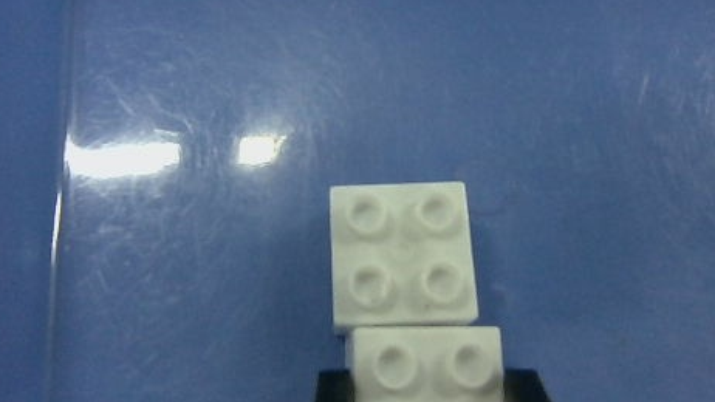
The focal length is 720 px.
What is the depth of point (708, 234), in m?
0.19
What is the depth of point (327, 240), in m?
0.18
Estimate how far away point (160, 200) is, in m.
0.18
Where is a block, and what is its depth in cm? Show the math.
Position in the image: (400, 237)
Endpoints: (397, 184), (406, 324)
Span in pixels = √((406 − 397)² + (324 − 184)²) = 140 px
True span ≈ 3.2 cm
Depth = focal length × true span / span in pixels = 720 × 3.2 / 140 = 16.5 cm
